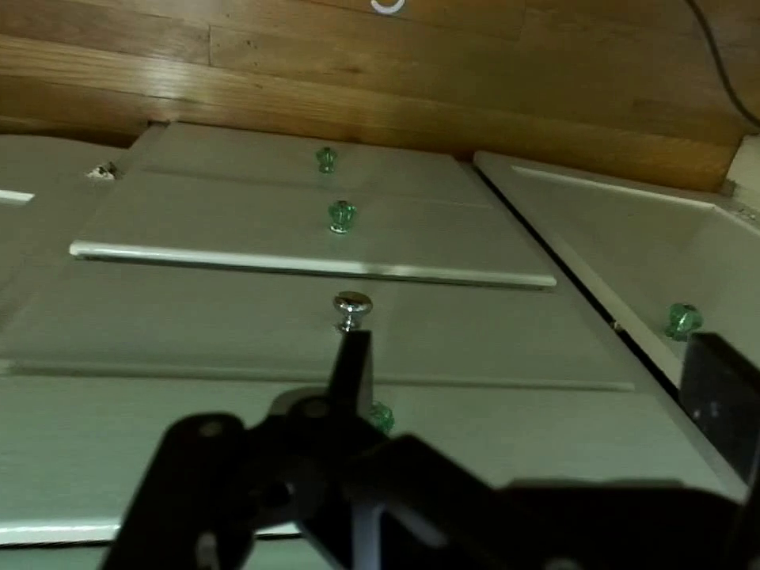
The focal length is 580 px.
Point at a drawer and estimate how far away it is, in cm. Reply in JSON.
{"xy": [125, 319], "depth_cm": 42.4}
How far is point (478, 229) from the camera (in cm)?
69.8
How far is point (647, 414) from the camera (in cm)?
41.9
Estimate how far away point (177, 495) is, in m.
0.090
